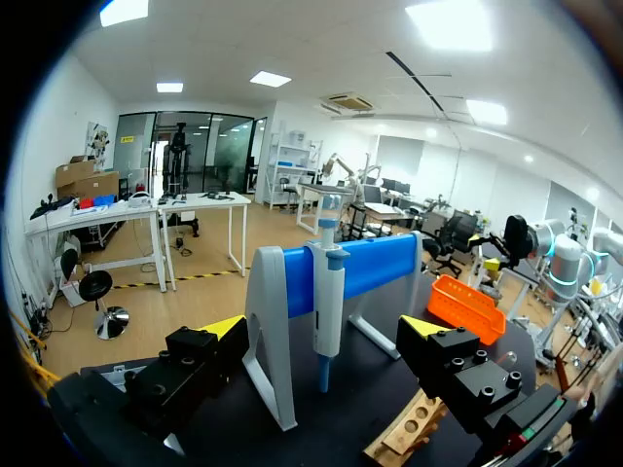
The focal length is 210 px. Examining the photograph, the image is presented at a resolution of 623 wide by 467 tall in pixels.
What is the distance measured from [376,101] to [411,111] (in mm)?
718

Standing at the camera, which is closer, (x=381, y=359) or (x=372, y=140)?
(x=381, y=359)

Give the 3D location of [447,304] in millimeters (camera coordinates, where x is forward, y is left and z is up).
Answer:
(524, -378, -182)

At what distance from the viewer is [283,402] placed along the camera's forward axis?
0.664ft

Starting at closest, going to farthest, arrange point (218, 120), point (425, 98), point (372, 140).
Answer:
point (425, 98) < point (218, 120) < point (372, 140)

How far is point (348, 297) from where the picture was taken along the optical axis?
247 millimetres

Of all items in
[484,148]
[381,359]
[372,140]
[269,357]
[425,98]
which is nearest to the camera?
[269,357]

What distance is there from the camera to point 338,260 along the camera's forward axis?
0.182 meters

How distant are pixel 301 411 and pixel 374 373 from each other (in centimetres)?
17.2

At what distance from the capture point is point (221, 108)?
13.298 feet

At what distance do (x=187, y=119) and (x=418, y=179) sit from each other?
6.352m

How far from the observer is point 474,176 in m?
3.772

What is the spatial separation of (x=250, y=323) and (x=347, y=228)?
290.1 cm

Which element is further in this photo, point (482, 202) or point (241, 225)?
point (482, 202)

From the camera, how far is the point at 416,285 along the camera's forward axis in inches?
14.16

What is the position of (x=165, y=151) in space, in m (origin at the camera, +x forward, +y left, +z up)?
(2.008, 2.127, 1.263)

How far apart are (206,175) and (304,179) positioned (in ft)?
8.687

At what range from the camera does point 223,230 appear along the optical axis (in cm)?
287.1

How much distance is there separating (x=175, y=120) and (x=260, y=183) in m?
2.987

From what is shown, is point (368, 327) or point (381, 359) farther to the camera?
point (368, 327)

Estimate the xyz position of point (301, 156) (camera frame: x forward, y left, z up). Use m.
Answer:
(4.687, 0.502, 2.127)

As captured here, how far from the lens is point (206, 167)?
15.097ft

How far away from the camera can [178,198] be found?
1401 millimetres
